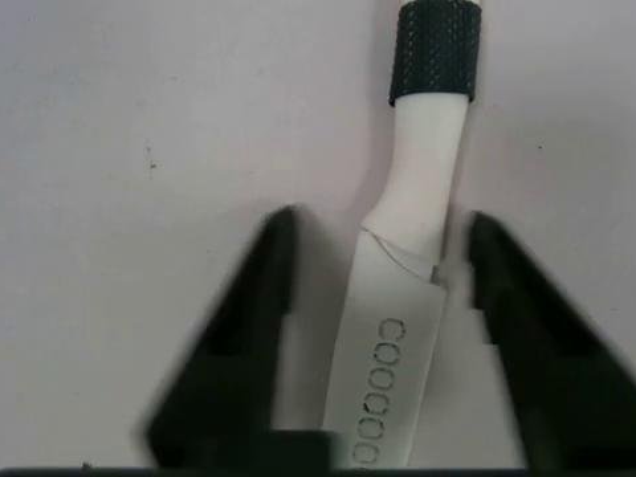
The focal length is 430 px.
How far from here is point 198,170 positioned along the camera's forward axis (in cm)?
11.6

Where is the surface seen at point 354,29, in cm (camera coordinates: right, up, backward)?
(1.0, 5.4, -11.2)

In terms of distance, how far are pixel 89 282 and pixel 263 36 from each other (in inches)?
3.19

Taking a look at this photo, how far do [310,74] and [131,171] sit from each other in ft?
0.175

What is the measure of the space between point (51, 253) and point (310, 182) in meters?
0.073

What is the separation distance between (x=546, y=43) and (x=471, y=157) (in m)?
0.036

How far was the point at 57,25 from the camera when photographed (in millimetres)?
116

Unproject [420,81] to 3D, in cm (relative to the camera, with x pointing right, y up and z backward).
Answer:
(2.5, 3.8, -10.2)

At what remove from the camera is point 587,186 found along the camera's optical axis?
0.363ft

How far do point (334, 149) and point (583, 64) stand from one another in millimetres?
70

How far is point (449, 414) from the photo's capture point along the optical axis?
0.116m

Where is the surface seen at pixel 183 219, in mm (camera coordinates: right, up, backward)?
(-35, 5, -117)

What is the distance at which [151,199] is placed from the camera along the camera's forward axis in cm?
11.7

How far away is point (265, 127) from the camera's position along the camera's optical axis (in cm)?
11.4

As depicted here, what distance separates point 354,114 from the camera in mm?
113

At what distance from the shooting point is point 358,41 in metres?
0.112

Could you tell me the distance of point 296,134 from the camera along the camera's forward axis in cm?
11.4

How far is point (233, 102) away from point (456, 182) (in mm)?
62
